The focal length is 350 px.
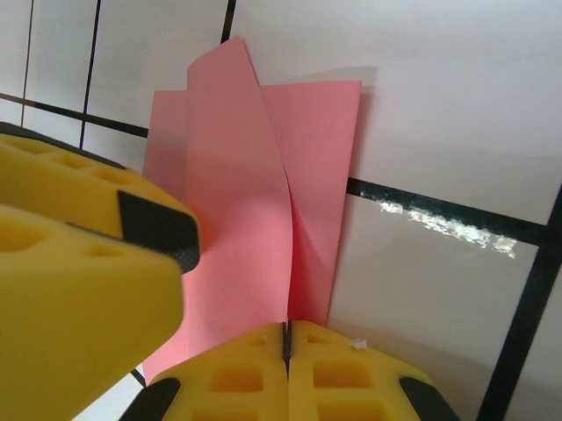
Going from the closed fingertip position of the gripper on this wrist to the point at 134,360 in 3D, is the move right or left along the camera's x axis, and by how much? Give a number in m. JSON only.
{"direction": "left", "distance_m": 0.028}

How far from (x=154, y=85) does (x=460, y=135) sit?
117 millimetres

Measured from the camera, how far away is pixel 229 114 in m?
0.112

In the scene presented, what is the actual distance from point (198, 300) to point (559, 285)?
0.326 feet

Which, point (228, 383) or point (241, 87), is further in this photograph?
point (241, 87)

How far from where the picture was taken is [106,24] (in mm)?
165

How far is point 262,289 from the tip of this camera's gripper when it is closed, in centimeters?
1.7

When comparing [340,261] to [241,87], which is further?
[241,87]

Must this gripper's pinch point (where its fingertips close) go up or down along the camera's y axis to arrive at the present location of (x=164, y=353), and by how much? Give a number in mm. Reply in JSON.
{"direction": "down", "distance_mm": 20}

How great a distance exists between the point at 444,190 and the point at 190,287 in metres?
0.089

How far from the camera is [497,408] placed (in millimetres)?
67

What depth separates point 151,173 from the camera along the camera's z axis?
0.140 m

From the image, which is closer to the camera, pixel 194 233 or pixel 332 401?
pixel 332 401

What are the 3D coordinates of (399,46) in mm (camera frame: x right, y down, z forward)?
(27, -38, 79)

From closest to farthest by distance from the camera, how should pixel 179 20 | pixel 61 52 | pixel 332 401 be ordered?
1. pixel 332 401
2. pixel 179 20
3. pixel 61 52

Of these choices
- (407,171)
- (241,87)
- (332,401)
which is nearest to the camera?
(332,401)

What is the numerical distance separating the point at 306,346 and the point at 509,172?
54 millimetres

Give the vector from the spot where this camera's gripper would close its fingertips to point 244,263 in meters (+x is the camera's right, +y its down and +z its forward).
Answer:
(-0.013, -0.019, 0.014)

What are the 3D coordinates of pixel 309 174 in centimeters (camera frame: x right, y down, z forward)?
(0.8, -1.1, 9.3)

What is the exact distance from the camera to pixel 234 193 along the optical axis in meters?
0.109

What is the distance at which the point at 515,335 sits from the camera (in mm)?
65

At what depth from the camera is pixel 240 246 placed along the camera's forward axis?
108 millimetres

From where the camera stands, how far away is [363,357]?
0.069 m

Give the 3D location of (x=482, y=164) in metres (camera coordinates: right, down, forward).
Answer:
(0.040, -0.010, 0.068)

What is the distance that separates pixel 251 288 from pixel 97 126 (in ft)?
0.406

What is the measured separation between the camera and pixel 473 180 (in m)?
0.069

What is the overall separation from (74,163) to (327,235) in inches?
2.92
